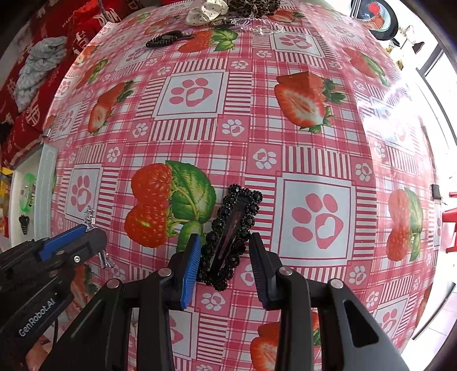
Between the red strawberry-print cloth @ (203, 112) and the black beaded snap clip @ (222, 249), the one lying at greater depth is the red strawberry-print cloth.
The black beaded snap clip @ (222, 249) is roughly 2.5 centimeters across.
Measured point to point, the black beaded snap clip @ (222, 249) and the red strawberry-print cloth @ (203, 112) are 12.4 centimeters apart.
